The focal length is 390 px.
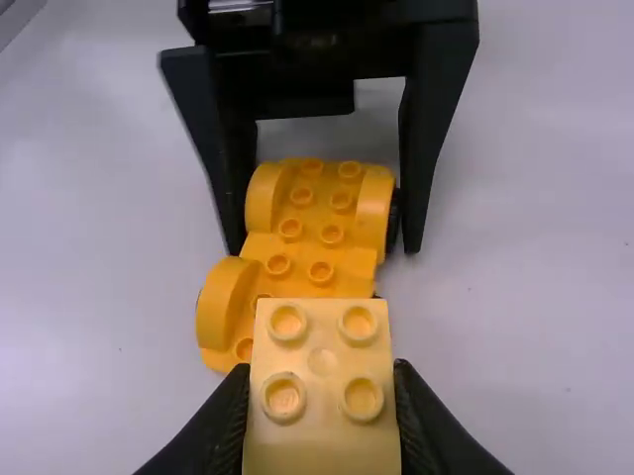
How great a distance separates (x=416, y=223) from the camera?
0.483 ft

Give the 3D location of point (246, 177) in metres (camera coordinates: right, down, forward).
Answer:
(-0.031, -0.028, 0.167)

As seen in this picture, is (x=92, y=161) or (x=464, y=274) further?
(x=92, y=161)

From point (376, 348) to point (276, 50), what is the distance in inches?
4.80

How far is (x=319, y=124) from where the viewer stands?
0.21 metres

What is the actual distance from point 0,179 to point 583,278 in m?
0.30

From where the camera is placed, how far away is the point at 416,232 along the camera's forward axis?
0.15 meters

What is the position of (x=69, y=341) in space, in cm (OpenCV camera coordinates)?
(-10.3, 4.1, 16.0)

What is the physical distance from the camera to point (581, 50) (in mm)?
220

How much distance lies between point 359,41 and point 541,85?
12.5 centimetres

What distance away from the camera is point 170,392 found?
0.14 m

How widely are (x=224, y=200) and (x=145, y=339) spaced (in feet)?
0.21

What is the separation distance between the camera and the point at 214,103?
0.454ft

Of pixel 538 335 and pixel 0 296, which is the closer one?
pixel 538 335

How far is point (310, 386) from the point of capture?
8.4 centimetres

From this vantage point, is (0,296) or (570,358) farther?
(0,296)

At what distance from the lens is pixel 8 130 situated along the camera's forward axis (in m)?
0.25
